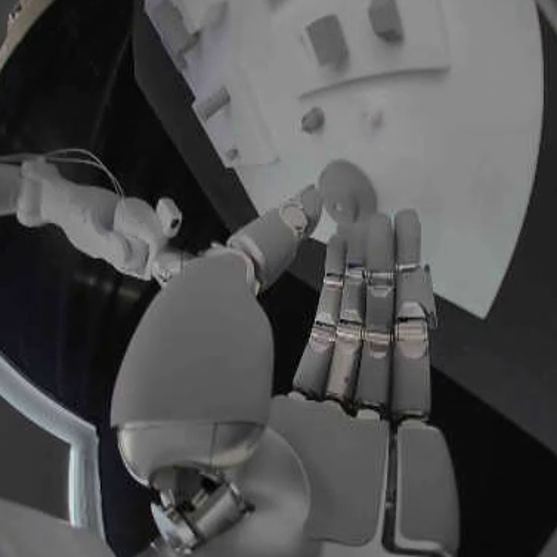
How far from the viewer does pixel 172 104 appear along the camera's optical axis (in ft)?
1.114

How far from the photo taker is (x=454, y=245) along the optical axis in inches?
4.72

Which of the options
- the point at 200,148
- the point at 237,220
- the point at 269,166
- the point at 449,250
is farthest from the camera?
the point at 237,220

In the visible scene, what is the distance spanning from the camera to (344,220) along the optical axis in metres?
0.184

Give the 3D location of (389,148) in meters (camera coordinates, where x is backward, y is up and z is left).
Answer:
(-0.120, 0.076, -0.079)

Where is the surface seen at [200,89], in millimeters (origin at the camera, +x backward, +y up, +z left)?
(-229, 219, 114)

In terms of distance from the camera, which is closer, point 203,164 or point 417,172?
point 417,172

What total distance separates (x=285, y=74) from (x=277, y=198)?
17.8 cm

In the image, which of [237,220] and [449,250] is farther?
[237,220]

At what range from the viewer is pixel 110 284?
93.4 cm

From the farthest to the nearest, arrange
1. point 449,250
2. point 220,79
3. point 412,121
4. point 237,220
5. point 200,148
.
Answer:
point 237,220 > point 200,148 > point 220,79 > point 449,250 > point 412,121

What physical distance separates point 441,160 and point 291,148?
0.486 feet

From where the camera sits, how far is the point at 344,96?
118 mm

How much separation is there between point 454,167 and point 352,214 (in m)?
0.094

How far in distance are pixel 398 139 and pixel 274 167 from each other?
0.559ft

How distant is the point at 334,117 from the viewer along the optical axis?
0.452 ft

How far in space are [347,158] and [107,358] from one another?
6.274 ft

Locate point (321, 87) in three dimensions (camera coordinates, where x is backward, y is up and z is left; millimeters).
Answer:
(-118, 110, -30)

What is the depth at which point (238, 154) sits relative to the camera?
10.35 inches

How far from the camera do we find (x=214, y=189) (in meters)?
0.527

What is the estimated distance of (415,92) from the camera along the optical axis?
0.265ft

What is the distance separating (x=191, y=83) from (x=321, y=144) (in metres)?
0.227

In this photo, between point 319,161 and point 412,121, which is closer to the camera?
point 412,121
